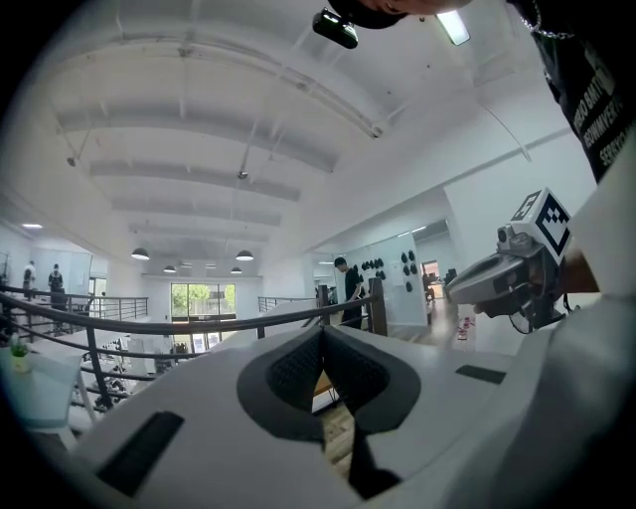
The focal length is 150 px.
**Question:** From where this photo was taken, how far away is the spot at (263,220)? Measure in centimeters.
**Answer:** 480.4 centimeters.

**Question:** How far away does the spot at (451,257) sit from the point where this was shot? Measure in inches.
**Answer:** 198.0 inches.

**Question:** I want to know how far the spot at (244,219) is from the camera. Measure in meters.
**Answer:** 4.437 meters.

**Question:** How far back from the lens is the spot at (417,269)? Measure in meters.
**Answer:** 3.220 meters.

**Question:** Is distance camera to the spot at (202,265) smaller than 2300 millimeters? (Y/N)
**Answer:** N.

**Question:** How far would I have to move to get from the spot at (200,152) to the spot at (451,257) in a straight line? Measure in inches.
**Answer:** 335.4 inches.

